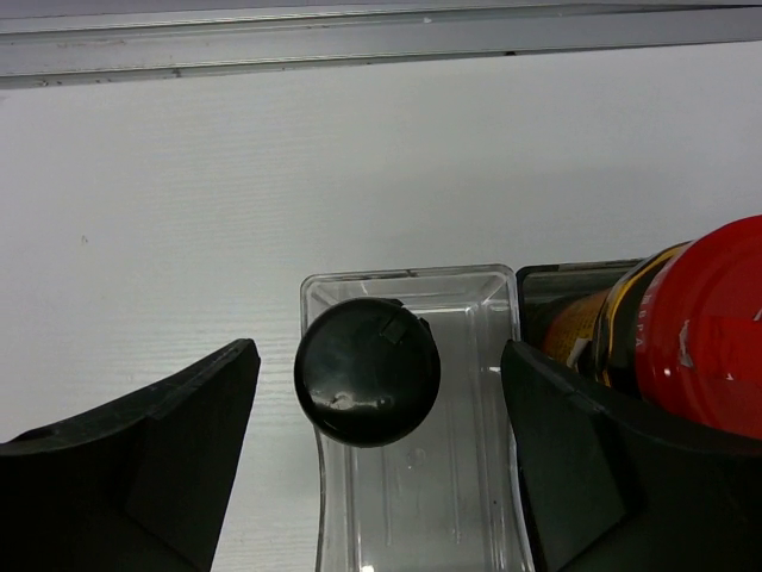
the black-capped jar seen at (367, 371) lateral position vs fingertips - left: 0.1 inches
tool tip to the tray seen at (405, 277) - 1.5 inches
the red-lidded jar seen at (703, 328) lateral side vs the fingertips - right
